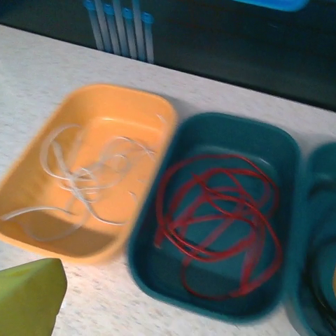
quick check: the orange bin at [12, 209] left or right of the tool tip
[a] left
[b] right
a
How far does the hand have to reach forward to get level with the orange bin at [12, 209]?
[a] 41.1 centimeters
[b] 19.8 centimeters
b
